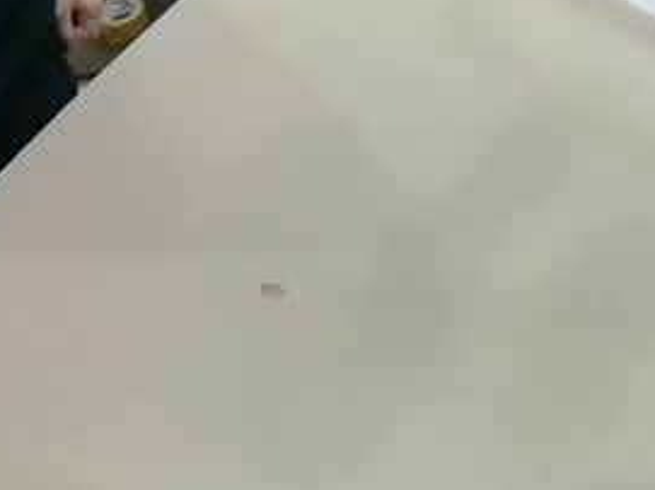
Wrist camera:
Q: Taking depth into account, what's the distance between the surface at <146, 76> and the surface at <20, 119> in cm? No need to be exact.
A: That's roughly 19 centimeters.
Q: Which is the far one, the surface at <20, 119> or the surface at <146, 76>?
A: The surface at <20, 119>, I'd say.
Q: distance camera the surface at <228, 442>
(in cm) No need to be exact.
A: Somewhere near 52 centimeters.
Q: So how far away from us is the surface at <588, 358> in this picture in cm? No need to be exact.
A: 52 centimeters or so.
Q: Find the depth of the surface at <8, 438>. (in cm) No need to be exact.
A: That's 53 centimeters.
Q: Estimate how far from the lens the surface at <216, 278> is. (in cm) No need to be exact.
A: 58 centimeters, roughly.
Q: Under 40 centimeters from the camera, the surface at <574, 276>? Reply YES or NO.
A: NO
